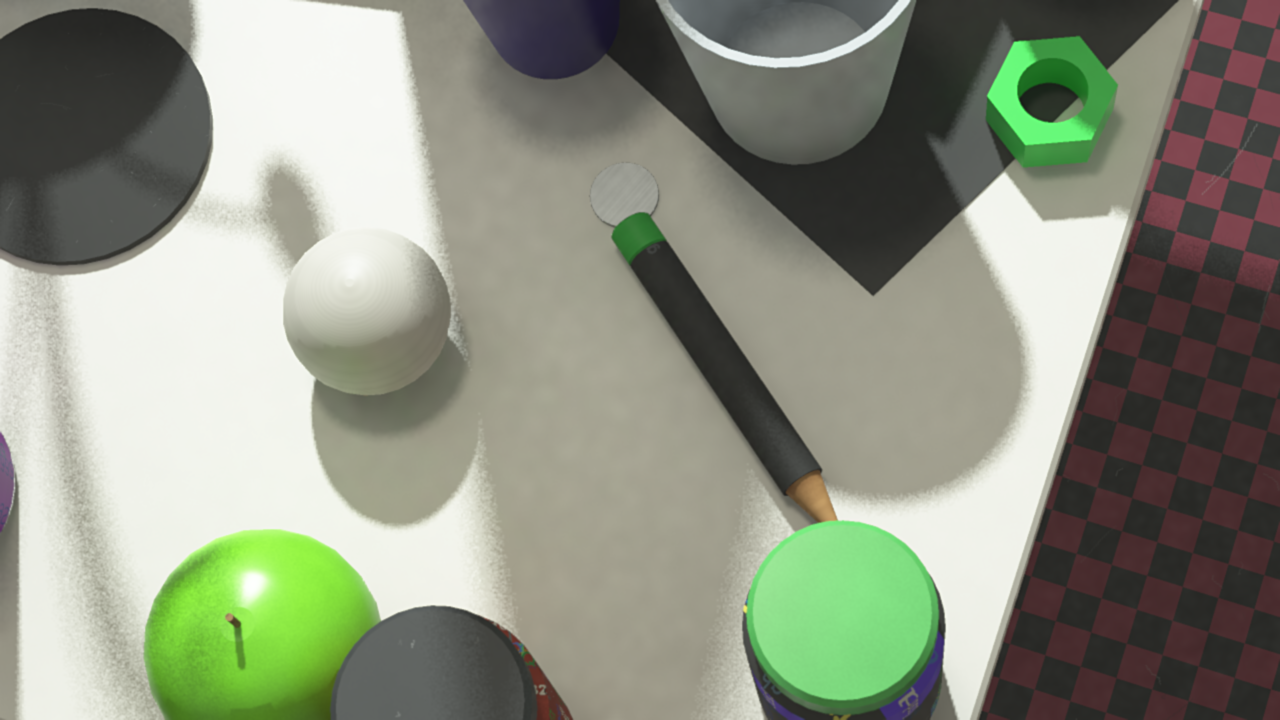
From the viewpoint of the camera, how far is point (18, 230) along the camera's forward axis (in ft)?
2.963

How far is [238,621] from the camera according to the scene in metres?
0.777

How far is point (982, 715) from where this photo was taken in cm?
144.6

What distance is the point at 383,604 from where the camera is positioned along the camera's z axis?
0.851m

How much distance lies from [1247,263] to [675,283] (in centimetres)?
74.4

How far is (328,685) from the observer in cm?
78.5

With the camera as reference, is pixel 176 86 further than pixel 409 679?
Yes

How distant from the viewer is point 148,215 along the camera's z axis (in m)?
0.900

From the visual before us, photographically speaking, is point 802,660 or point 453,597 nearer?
point 802,660

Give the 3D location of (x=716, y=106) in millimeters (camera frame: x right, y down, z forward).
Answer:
(26, -86, 857)

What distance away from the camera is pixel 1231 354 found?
58.96 inches

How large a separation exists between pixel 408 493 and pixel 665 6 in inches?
7.62

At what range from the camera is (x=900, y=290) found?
34.16 inches

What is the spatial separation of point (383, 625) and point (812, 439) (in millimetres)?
182

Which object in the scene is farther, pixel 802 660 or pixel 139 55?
pixel 139 55

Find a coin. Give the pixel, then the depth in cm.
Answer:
(623,192), 88.7 cm

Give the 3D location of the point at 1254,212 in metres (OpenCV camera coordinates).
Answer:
(0.371, -0.089, 1.524)

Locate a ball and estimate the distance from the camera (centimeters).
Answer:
(366, 311), 82.6 centimeters

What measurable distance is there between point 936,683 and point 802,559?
0.066 metres
